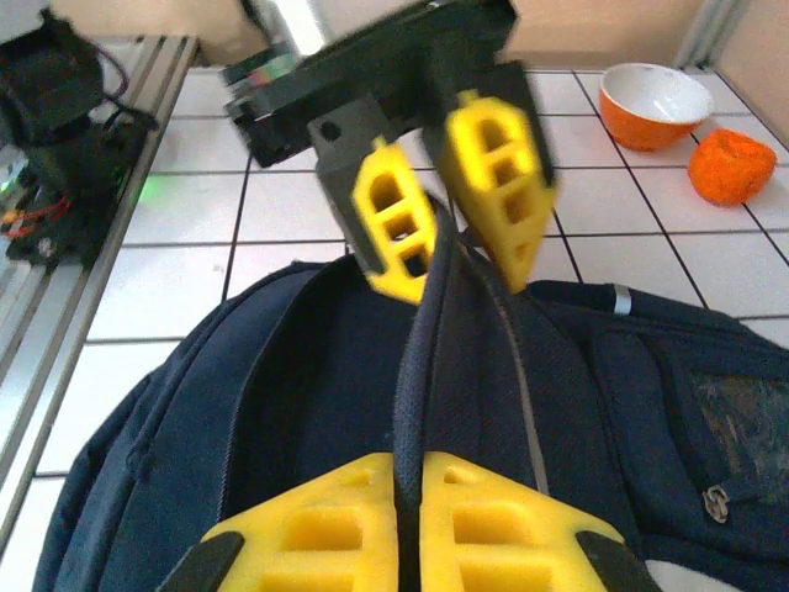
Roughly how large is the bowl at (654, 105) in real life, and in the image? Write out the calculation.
Physical size ≈ 11.1 cm
Opposite edges: (600, 107), (711, 107)
Size in pixels = 711 - 600 = 111 px
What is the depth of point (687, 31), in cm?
69.6
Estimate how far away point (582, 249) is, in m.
0.44
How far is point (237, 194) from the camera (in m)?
0.47
